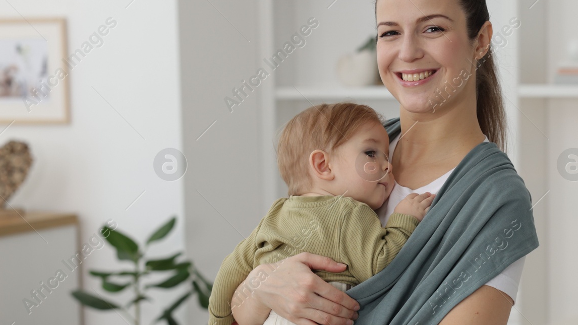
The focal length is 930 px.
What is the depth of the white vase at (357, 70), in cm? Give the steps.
Opposite edges: (336, 69), (377, 69)
Real size ≈ 14.8 cm
Size in the image = 377 - 336 = 41 px
Depth = focal length × real size / size in the image = 930 × 14.8 / 41 = 335.7 cm
